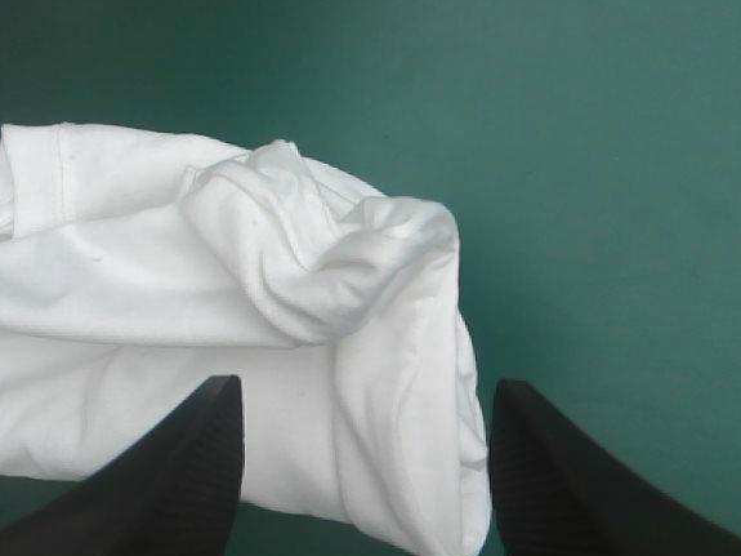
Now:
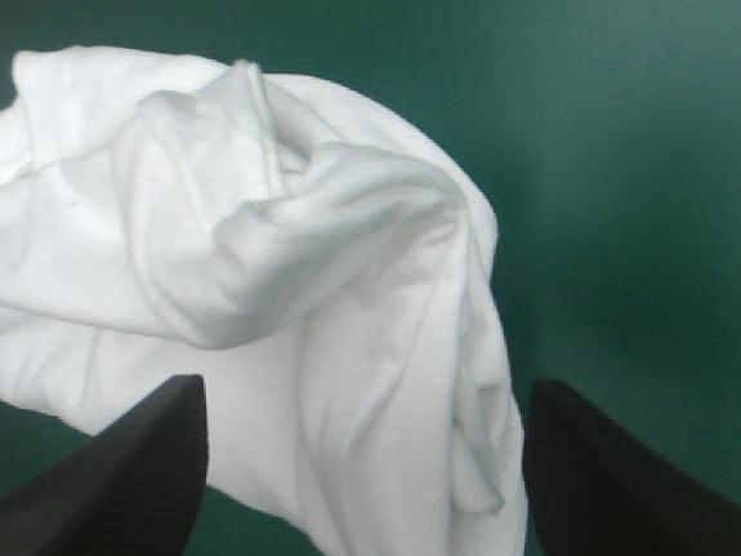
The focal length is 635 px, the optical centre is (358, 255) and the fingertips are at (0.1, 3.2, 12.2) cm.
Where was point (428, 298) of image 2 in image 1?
[434, 308]
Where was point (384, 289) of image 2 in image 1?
[401, 304]
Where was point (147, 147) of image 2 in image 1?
[241, 200]
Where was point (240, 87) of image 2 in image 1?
[293, 158]
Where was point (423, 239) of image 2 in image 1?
[431, 265]
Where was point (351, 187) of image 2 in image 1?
[425, 217]
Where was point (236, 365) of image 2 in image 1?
[267, 377]
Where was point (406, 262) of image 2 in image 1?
[418, 283]
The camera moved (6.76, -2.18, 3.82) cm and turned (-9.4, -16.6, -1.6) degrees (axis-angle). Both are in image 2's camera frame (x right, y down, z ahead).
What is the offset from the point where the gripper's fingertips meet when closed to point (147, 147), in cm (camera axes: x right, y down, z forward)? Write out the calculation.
In image 1: (241, 200)
Lens distortion: small
Without the rotation = (241, 200) rotated by (9.4, 16.6, 1.6) degrees = (429, 92)
Parallax in x = 429 - 147 = 282 px
Pixels from centre = 429 - 358 = 71 px
Depth = (focal length × move right - pixels from centre × move ahead) / parallax = (635 × 6.76 - 71 × 3.82) / 282 = (4292.6 - 271.22) / 282 = 4021.38 / 282 = 14.3 cm
Right of the camera = (x - centre x) × depth / focal length = (147 - 358) × 14.3 / 635 = -4.8 cm
Down from the camera = (y - centre y) × depth / focal length = (147 - 255) × 14.3 / 635 = -2.4 cm
Offset = (right, down, depth) - fingertips = (-4.8, -2.4, 14.3) - (0.1, 3.2, 12.2) = (-4.9, -5.6, 2.1) cm
Between the fingers? no
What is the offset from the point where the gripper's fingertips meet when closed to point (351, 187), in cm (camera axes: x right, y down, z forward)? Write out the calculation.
In image 1: (425, 217)
Lens distortion: small
Without the rotation = (425, 217) rotated by (9.4, 16.6, 1.6) degrees = (630, 107)
Parallax in x = 630 - 351 = 279 px
Pixels from centre = 630 - 358 = 272 px
Depth = (focal length × move right - pixels from centre × move ahead) / parallax = (635 × 6.76 - 272 × 3.82) / 279 = (4292.6 - 1039.04) / 279 = 3253.56 / 279 = 11.7 cm
Right of the camera = (x - centre x) × depth / focal length = (351 - 358) × 11.7 / 635 = -0.1 cm
Down from the camera = (y - centre y) × depth / focal length = (187 - 255) × 11.7 / 635 = -1.3 cm
Offset = (right, down, depth) - fingertips = (-0.1, -1.3, 11.7) - (0.1, 3.2, 12.2) = (-0.2, -4.5, -0.5) cm
Between the fingers? no
